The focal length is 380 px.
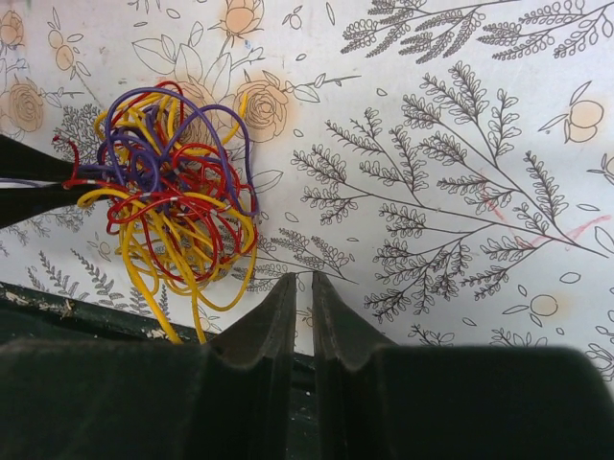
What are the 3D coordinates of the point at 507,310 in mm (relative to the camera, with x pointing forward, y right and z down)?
(147, 79, 30)

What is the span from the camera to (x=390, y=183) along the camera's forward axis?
0.496ft

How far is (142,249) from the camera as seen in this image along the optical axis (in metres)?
0.179

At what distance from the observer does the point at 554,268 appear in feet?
0.453

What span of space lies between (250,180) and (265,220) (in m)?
0.020

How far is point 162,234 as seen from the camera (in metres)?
0.161

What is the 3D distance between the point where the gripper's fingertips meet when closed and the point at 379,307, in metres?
0.039

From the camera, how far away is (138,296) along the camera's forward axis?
215 mm

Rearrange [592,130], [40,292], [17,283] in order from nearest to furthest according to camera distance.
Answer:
[592,130] → [17,283] → [40,292]

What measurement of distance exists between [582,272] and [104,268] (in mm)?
235

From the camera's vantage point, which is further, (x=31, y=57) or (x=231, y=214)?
(x=31, y=57)

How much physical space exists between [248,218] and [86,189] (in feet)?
0.247

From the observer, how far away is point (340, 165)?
0.513 feet

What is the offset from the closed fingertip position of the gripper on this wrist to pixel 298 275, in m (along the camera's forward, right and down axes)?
(0.026, -0.003, 0.000)

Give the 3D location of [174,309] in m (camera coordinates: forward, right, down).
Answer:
(0.208, -0.074, 0.041)

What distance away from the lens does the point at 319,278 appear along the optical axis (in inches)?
6.22

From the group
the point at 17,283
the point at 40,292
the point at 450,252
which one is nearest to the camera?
the point at 450,252

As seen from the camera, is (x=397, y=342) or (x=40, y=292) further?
(x=40, y=292)

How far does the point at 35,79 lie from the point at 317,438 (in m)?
0.246

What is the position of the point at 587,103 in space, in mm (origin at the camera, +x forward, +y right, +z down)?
(123, 92, -43)

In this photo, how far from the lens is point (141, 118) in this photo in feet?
0.516

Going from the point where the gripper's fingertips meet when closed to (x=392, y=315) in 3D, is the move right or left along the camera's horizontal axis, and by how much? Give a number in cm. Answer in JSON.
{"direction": "right", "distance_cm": 3.9}

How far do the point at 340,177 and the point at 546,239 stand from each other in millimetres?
81

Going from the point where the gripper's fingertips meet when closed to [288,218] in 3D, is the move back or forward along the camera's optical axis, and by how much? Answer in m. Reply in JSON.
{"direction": "forward", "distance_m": 0.021}

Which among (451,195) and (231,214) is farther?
(231,214)

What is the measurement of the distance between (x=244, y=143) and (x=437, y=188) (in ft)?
0.280

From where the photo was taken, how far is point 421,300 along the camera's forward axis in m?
0.158
